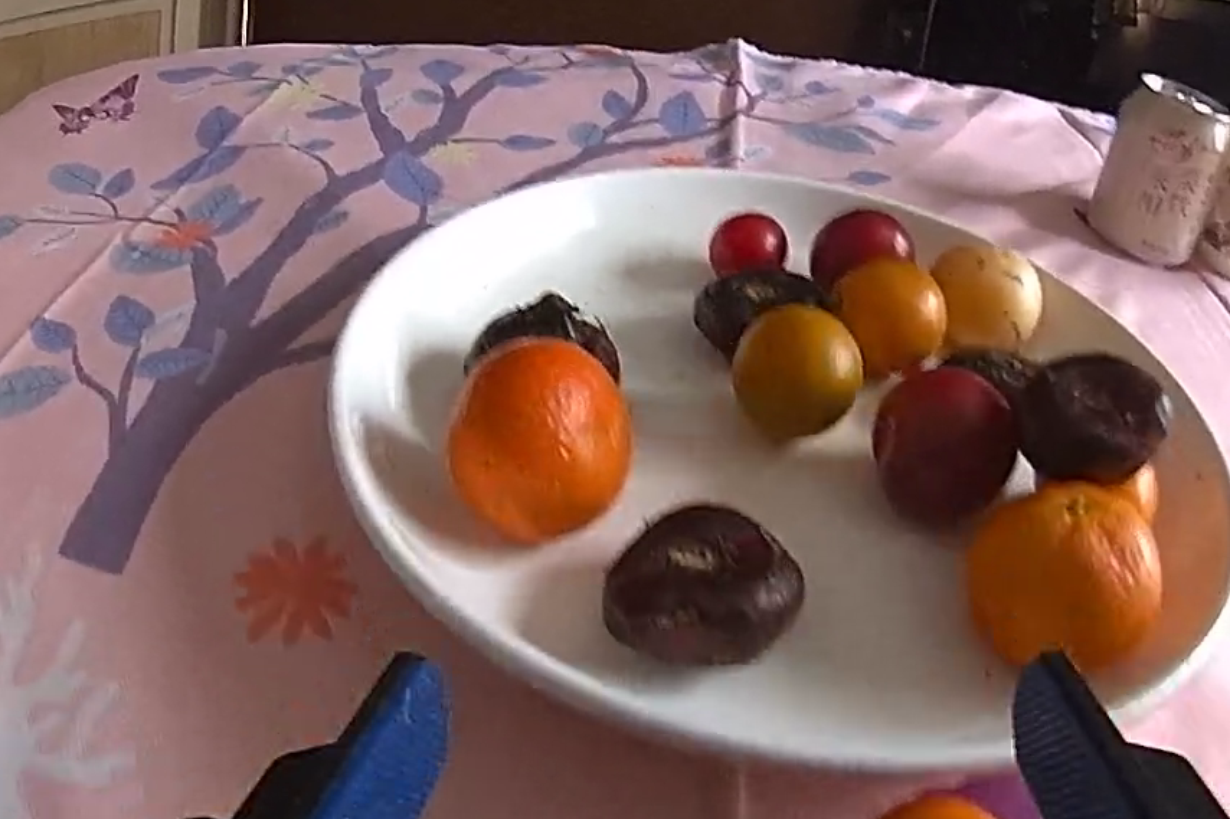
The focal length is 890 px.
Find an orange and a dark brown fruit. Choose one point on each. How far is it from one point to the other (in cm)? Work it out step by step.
Orange: at (536, 448), depth ≈ 18.9 cm
Dark brown fruit: at (705, 592), depth ≈ 17.8 cm
Gap in the image plane ≈ 4.7 cm
Depth gap = 18.9 − 17.8 = 1.1 cm
Distance = √(gap in the image plane² + depth gap²) = √(4.7² + 1.1²) = 4.8 cm
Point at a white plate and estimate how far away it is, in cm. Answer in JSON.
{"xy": [880, 675], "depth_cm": 19.6}
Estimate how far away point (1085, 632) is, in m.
0.18
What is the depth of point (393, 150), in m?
0.39
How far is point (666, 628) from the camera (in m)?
0.17
